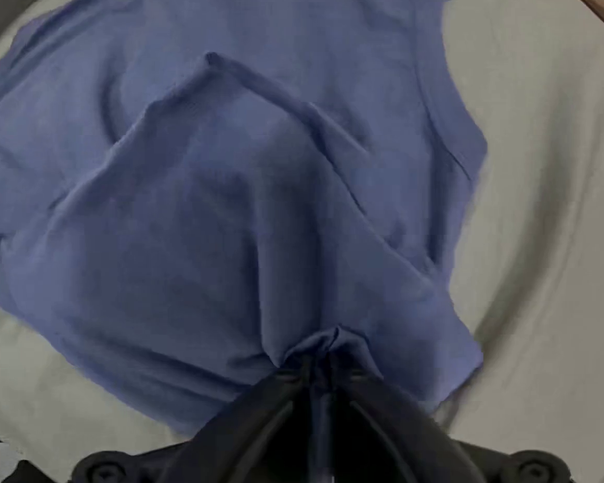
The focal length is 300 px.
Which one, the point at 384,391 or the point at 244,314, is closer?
the point at 384,391

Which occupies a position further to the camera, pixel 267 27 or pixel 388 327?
pixel 267 27

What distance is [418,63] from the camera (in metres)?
0.122

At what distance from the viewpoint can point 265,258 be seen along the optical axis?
4.19 inches

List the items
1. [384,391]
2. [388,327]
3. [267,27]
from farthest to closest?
[267,27] > [388,327] > [384,391]

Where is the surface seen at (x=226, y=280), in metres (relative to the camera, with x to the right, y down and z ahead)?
(-0.029, 0.015, 0.109)

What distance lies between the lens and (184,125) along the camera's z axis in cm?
12.0

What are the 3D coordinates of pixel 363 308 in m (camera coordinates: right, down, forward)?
(0.022, 0.024, 0.102)

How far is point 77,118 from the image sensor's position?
0.417ft

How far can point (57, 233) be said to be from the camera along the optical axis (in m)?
0.113

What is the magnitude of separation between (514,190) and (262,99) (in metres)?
0.114

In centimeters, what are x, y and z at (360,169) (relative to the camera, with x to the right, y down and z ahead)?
(2.2, -2.8, 10.9)

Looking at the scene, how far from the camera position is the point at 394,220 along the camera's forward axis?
0.345 feet

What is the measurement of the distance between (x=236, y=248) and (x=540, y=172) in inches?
5.27

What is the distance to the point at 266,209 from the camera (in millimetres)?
109

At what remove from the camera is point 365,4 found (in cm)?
13.3

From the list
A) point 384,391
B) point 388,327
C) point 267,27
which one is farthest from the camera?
point 267,27

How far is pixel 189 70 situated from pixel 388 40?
103 mm

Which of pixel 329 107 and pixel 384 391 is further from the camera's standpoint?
pixel 329 107

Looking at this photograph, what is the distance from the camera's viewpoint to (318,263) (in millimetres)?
107

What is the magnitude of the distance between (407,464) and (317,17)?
0.627 feet

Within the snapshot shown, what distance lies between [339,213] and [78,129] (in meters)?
0.148
